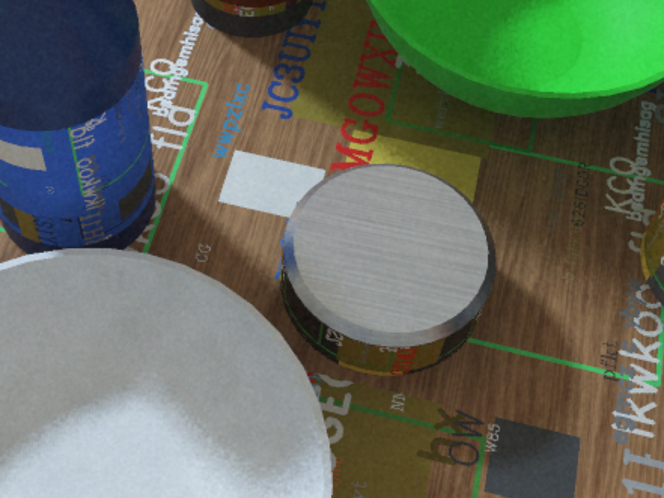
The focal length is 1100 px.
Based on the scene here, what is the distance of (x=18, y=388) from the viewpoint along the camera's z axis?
42.5 centimetres

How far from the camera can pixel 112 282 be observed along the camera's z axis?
0.426 m

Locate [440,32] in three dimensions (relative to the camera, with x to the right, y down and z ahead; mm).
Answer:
(52, -105, 540)

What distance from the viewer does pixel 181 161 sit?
49.5cm

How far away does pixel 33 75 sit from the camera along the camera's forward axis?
0.365 metres

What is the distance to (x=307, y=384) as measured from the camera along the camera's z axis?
399mm

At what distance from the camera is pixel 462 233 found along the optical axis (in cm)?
44.5

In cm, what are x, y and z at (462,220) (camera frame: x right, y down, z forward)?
(5.2, -1.1, 44.8)

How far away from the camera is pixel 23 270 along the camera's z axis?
0.417 m

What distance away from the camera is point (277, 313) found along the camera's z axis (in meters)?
0.459

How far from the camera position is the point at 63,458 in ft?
1.363
